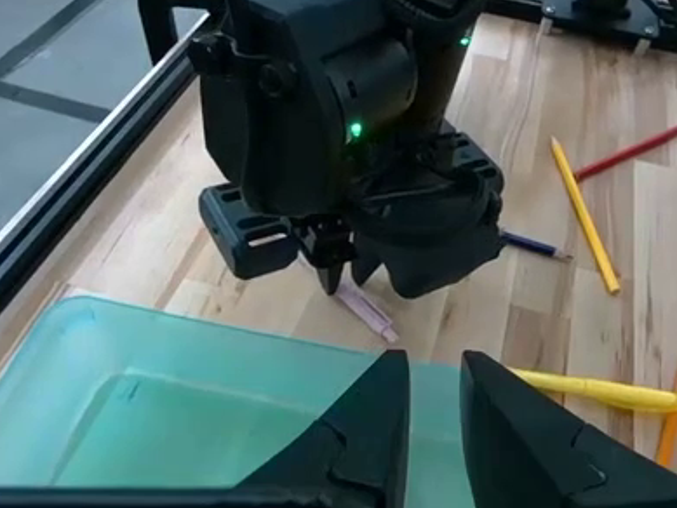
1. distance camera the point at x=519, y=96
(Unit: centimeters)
The camera is separated from the point at x=519, y=96 by 54.3 cm.
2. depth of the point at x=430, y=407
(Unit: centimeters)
The distance from the camera to the point at x=430, y=407 is 32.2 cm.
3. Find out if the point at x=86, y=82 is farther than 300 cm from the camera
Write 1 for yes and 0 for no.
0
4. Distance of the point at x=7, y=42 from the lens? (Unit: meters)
In this image, the depth of the point at x=7, y=42 is roughly 2.168 m.
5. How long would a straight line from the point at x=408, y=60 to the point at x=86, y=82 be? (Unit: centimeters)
Straight-line distance, the point at x=408, y=60 to the point at x=86, y=82: 206.0 cm.
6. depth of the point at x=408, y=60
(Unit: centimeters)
From where the picture was taken, the point at x=408, y=60 is about 21.3 cm away.
